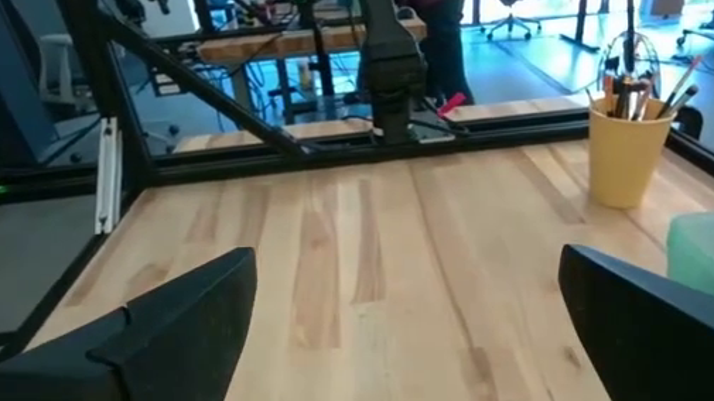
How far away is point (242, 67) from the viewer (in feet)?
5.266

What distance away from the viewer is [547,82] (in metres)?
3.180

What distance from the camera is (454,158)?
64.2 centimetres

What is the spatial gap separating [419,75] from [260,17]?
1363 millimetres

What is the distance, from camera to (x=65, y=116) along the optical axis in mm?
3206

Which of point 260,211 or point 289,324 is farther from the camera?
point 260,211

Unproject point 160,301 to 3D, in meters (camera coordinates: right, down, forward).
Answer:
(-0.032, 0.016, 0.077)

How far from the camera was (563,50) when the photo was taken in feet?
12.773

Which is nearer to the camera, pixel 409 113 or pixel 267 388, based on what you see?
pixel 267 388

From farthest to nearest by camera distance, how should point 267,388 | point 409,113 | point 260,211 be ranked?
point 409,113, point 260,211, point 267,388

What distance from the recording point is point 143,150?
2.073ft

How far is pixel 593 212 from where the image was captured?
0.491 m

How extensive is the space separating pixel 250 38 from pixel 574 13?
3.783 m

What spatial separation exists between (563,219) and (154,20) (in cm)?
187.5

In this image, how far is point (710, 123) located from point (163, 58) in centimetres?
293.7

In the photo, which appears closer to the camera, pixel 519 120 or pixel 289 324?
pixel 289 324

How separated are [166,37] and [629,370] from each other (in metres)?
1.913

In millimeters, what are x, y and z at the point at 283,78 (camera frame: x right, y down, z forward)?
(-446, -748, 2813)

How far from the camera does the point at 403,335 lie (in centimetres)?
37.3

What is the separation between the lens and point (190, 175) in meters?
0.657

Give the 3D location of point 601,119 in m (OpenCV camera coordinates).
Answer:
(0.252, -0.084, 0.459)

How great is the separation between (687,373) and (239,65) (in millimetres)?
1666

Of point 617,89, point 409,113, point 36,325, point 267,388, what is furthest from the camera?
point 409,113
